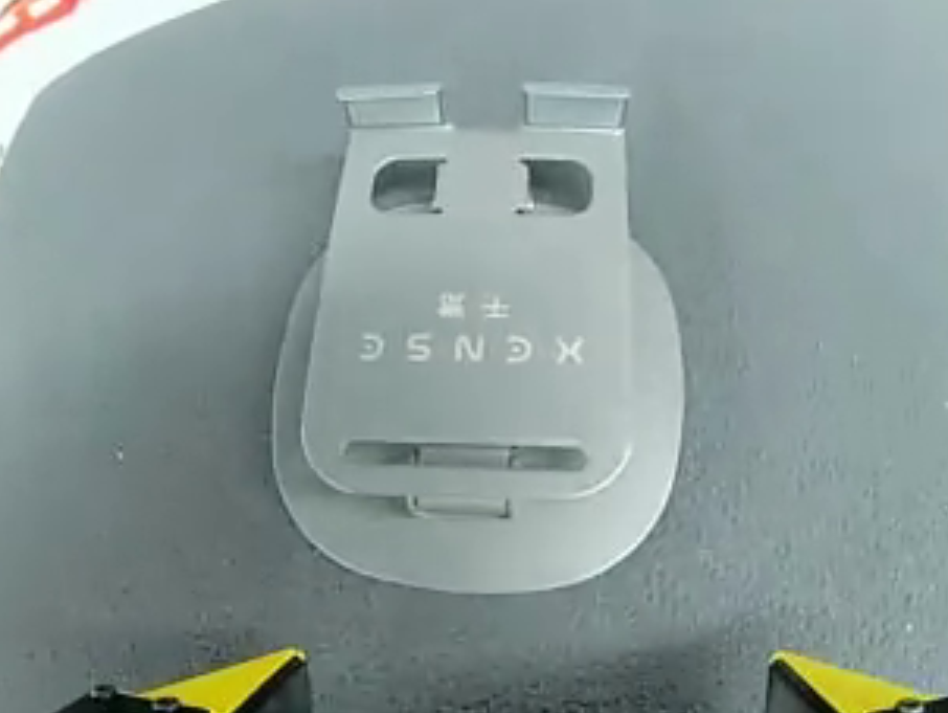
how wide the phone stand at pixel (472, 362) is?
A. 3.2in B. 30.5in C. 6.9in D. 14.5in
A

